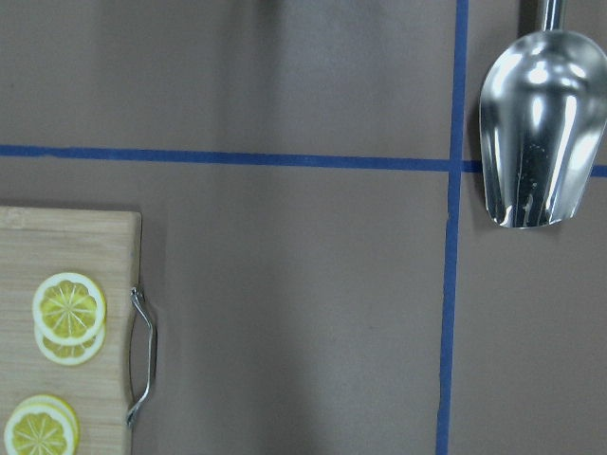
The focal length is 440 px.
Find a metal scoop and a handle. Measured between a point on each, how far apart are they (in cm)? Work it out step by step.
Metal scoop: at (544, 87), depth ≈ 33.4 cm
Handle: at (551, 19), depth ≈ 32.4 cm
Offset across the image ≈ 4.8 cm
Depth offset = 33.4 − 32.4 = 1.0 cm
Total distance = √(offset across the image² + depth offset²) = √(4.8² + 1.0²) = 4.9 cm
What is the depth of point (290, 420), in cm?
37.1
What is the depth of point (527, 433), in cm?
36.4
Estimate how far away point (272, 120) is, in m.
0.370
